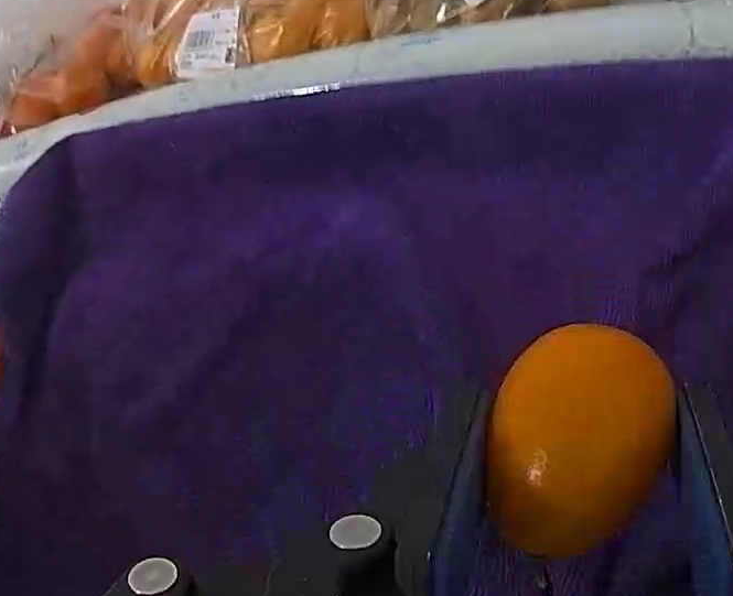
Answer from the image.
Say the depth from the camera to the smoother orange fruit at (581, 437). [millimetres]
96 millimetres.

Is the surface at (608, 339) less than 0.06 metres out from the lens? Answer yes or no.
No.

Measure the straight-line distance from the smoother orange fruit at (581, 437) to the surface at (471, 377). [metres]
0.070 metres.

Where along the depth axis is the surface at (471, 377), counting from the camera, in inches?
6.5 inches.

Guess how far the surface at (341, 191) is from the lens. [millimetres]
234 millimetres.

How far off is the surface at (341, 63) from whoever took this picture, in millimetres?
247 millimetres.

